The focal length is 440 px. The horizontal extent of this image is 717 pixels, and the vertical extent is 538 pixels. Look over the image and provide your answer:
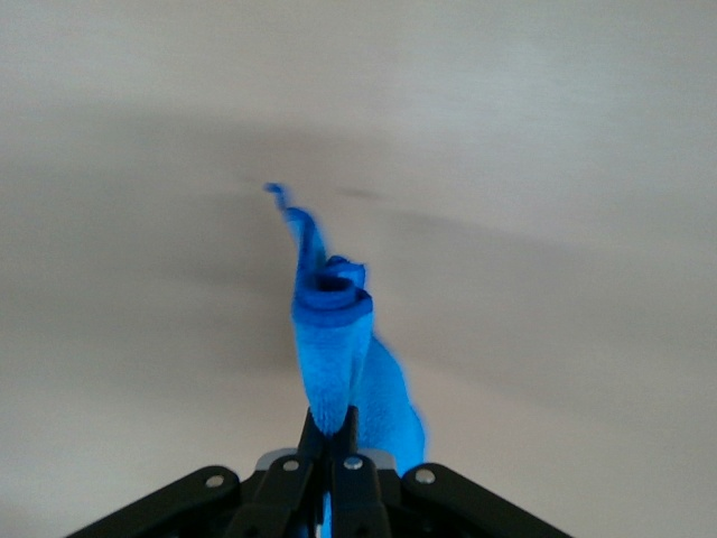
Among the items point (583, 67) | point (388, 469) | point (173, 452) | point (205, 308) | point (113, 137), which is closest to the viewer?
point (388, 469)

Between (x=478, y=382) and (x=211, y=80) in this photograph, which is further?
(x=478, y=382)

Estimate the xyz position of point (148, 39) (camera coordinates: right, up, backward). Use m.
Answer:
(-0.157, 0.170, -0.316)

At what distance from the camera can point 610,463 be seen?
0.418m

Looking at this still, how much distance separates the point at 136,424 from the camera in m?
0.439

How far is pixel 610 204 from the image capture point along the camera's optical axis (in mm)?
336

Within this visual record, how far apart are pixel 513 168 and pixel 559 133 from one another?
1.59 inches

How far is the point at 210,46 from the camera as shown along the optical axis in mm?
316

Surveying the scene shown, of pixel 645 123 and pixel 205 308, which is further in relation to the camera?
pixel 205 308

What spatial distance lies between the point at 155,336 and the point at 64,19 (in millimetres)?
262

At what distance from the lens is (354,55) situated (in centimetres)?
31.2

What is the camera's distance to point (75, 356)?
414 mm

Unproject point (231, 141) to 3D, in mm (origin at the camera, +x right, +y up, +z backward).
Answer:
(-102, 101, -338)

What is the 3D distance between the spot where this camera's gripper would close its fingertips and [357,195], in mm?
218

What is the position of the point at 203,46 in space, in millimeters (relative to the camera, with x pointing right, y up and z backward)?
(-116, 165, -316)

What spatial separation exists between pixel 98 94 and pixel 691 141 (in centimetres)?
44.9

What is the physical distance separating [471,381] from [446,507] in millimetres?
313

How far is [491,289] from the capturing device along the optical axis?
0.367 meters

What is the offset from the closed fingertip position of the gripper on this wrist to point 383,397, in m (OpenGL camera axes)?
(0.019, 0.014, 0.009)

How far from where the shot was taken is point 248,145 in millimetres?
338

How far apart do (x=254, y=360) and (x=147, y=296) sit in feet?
0.368

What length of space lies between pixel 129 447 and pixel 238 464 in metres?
0.117

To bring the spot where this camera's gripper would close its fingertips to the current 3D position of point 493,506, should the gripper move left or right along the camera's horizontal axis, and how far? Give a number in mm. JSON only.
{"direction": "right", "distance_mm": 41}

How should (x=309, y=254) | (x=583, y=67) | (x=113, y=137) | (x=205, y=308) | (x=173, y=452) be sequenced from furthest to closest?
(x=173, y=452)
(x=205, y=308)
(x=113, y=137)
(x=583, y=67)
(x=309, y=254)

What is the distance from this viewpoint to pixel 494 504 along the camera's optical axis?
0.320 feet

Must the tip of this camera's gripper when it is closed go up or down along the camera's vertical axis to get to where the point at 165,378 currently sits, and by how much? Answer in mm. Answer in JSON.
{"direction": "down", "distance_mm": 44}

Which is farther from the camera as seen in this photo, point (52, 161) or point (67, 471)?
point (67, 471)
